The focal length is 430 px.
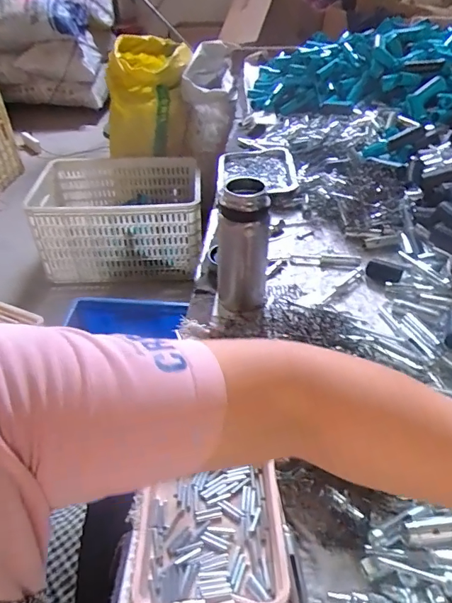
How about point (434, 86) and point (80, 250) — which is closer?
point (434, 86)

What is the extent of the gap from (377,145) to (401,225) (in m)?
0.272

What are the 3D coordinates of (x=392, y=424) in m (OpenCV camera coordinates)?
(0.116, 0.085, 0.297)

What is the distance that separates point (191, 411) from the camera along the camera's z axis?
9.97 inches

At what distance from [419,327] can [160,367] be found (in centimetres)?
52.5

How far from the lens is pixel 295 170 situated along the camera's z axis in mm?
1120

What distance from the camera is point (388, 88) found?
116.5 centimetres

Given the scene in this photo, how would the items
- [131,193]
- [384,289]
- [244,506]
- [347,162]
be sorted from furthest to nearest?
[131,193], [347,162], [384,289], [244,506]

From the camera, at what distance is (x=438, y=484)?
297mm

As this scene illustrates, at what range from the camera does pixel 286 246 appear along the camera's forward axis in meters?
0.862

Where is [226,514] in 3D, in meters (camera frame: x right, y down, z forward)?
(0.000, 0.229, 0.460)

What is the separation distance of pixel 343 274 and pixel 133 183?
4.451 feet

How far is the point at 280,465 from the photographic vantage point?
1.592ft

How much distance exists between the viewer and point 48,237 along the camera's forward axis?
5.271ft

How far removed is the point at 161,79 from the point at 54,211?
2.398 feet

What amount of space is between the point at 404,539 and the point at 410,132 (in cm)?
90.9

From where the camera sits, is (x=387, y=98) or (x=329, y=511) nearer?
(x=329, y=511)

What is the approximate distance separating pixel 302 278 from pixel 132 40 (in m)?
1.514

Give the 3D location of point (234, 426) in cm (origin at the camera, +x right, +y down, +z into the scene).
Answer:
(0.6, 9.1, 31.1)

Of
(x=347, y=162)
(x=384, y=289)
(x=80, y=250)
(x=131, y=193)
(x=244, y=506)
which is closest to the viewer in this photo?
(x=244, y=506)

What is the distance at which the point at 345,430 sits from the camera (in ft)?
1.009

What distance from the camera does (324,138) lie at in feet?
3.840

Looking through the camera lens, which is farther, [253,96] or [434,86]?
[253,96]
